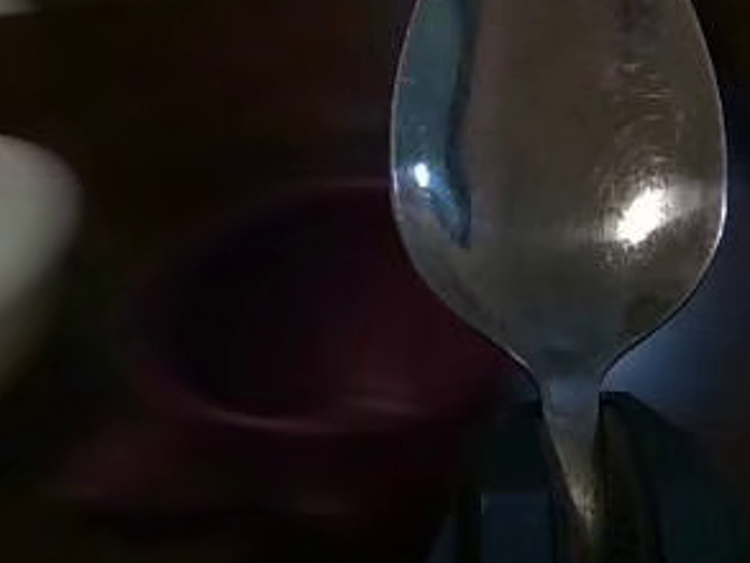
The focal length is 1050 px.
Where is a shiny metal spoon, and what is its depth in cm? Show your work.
Position in the image: (556, 90)
Edges: (415, 263), (707, 263)
Span in pixels = 707 − 415 = 292 px
Real span ≈ 3.4 cm
Distance = focal length × real span ÷ span in pixels = 1050 × 3.4 ÷ 292 = 12.2 cm
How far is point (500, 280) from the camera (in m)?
0.120
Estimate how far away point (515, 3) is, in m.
0.126
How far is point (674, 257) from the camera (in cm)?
12.0
